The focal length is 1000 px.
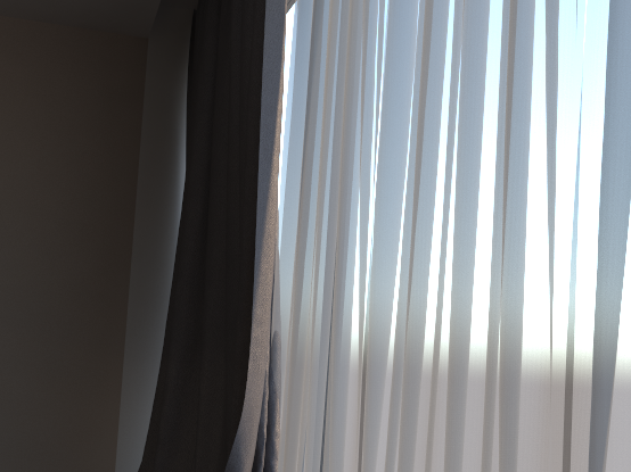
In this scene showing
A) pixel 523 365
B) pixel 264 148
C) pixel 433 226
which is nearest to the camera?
pixel 523 365

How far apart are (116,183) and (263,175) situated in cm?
202

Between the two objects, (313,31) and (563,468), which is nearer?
(563,468)

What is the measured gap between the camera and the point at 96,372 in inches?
201

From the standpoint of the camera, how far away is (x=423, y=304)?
92.6 inches

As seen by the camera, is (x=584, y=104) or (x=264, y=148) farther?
(x=264, y=148)

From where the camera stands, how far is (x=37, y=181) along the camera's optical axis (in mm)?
5140

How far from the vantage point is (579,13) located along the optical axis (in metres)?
1.79

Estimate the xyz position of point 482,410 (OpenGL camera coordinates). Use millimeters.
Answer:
(346, -361, -2049)

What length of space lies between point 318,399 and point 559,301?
1.47 m

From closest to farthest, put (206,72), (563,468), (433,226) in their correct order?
(563,468) → (433,226) → (206,72)

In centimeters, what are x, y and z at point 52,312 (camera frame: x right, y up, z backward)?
(-133, -39, -508)

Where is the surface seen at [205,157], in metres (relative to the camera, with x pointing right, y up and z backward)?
(-0.48, 0.34, -4.40)

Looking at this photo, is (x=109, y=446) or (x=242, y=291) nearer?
(x=242, y=291)

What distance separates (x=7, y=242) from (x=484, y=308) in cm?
354

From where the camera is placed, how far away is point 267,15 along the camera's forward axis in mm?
3446

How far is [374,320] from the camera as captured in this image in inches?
102

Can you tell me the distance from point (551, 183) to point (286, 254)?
1.92 m

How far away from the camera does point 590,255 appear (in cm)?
168

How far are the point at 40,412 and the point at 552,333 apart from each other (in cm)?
378

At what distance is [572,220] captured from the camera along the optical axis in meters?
1.74

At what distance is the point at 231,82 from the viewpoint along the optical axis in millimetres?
3954

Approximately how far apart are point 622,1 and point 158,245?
3926 mm
